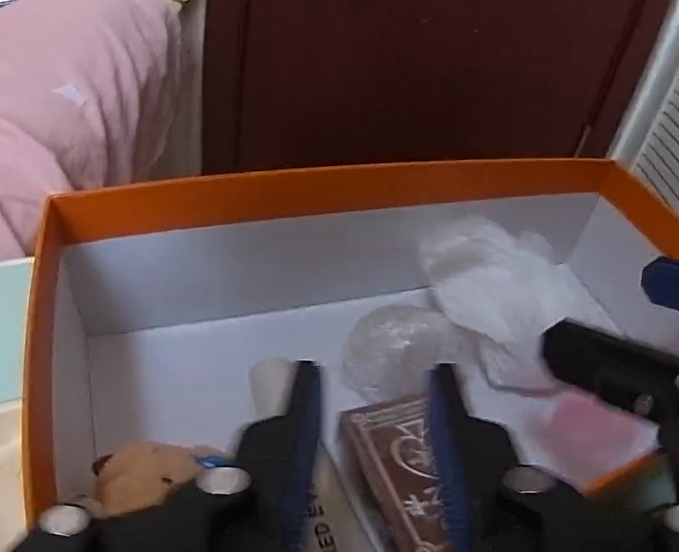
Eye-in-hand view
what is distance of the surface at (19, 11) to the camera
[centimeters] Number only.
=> 52.8
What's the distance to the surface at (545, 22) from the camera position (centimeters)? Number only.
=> 80.1
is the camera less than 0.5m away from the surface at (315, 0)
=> No
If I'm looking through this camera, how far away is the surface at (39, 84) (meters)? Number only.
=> 0.409
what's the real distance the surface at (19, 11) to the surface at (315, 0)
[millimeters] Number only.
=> 461
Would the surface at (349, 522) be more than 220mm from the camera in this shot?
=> No
